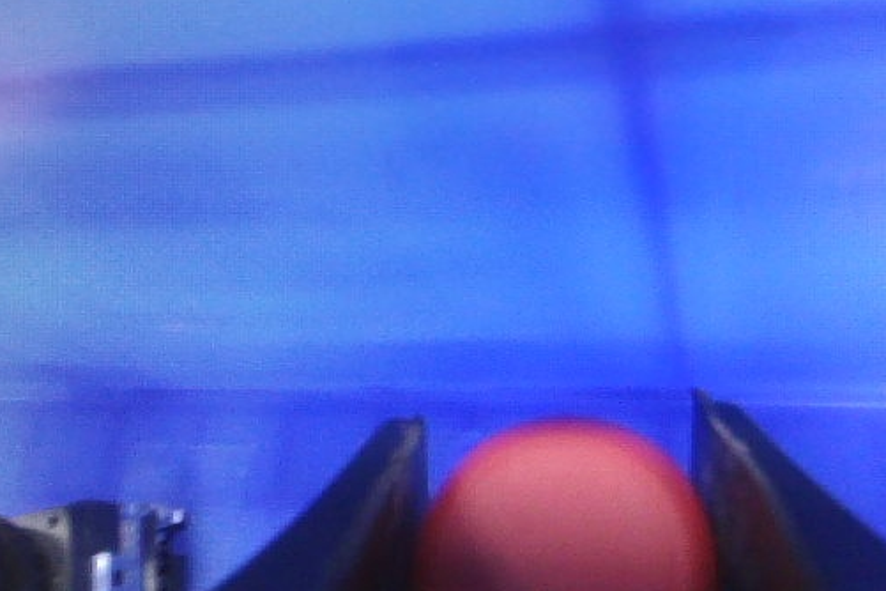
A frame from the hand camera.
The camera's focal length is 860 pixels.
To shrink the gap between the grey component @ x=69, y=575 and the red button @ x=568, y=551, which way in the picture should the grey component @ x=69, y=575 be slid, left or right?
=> right
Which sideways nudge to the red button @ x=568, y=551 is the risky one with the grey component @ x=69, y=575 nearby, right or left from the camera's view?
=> left
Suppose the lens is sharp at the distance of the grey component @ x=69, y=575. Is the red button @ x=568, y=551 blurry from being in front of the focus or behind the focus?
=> in front of the focus
